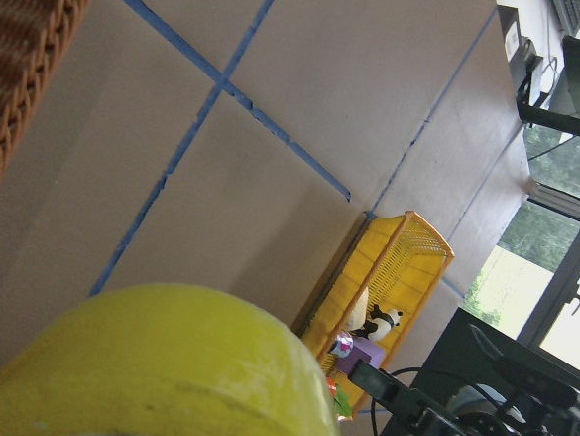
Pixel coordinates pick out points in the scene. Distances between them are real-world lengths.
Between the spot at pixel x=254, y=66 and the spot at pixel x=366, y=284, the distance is 38.7 centimeters.
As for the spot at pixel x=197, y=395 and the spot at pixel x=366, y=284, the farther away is the spot at pixel x=366, y=284.
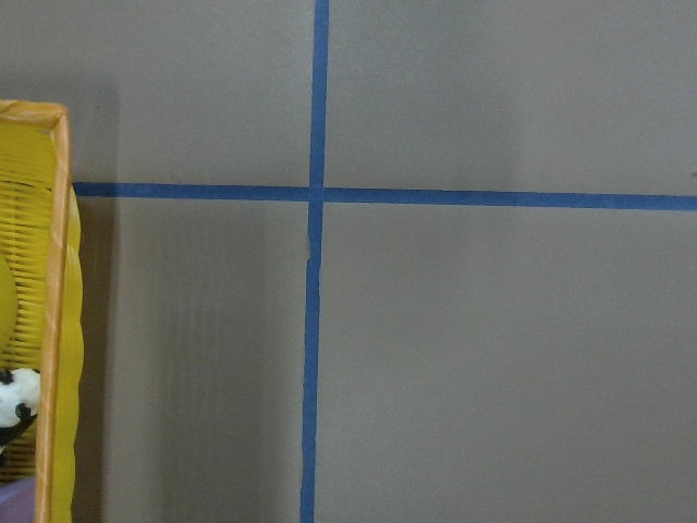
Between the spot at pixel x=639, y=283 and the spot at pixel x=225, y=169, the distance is 30.6 centimeters.
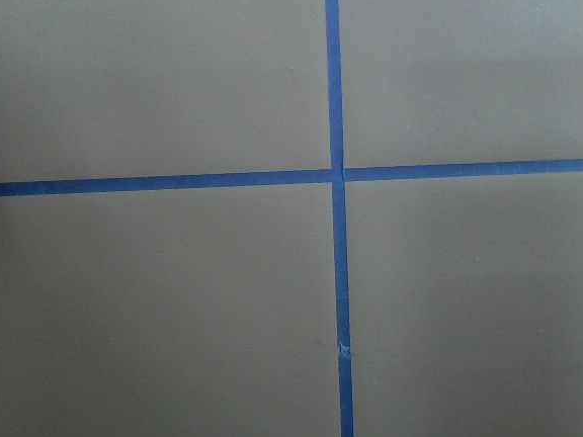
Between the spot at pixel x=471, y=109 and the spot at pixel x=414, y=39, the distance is 6.7 centimeters.
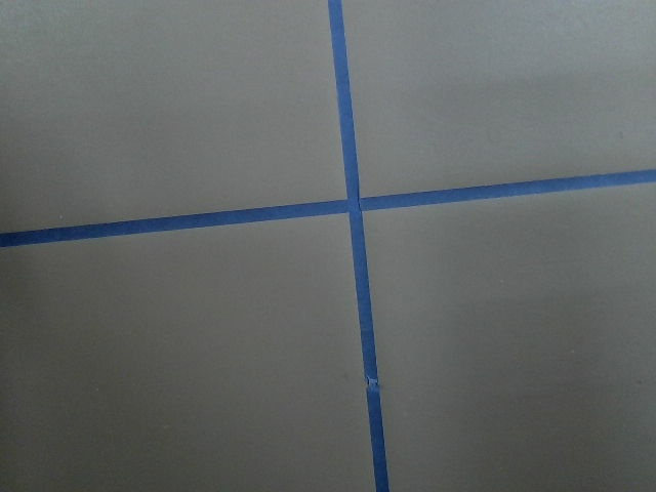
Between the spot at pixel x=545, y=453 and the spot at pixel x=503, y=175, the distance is 21.7 centimeters.
